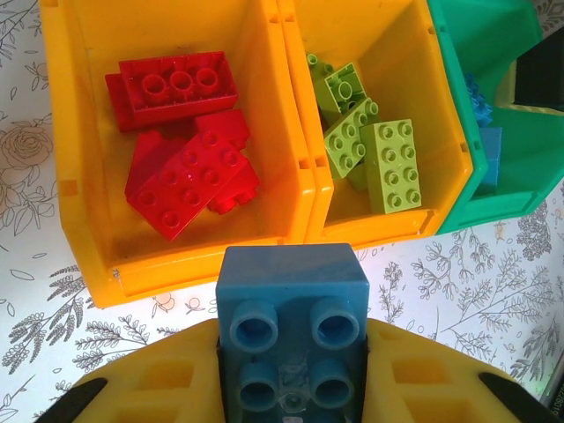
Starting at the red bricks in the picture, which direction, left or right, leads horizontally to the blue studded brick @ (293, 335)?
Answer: right
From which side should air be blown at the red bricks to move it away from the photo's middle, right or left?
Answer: right
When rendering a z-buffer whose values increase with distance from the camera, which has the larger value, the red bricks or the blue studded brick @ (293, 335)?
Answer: the red bricks
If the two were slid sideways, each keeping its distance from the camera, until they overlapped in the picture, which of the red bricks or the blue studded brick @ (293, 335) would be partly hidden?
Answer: the red bricks
